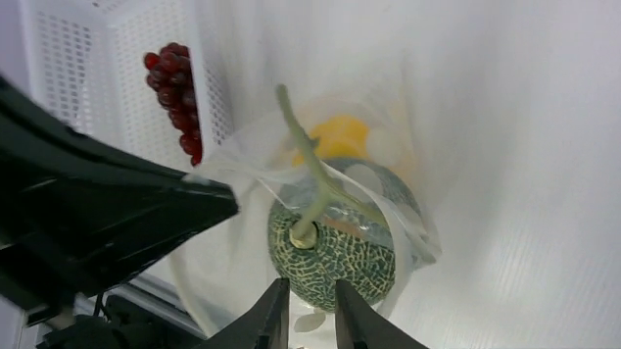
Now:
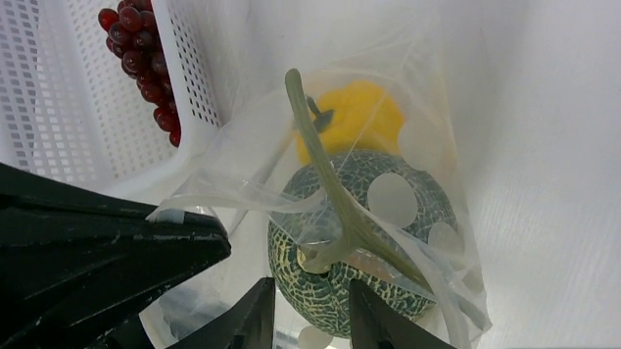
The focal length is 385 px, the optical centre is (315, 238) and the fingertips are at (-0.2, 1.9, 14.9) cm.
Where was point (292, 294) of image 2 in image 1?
[287, 270]
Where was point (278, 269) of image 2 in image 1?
[275, 250]
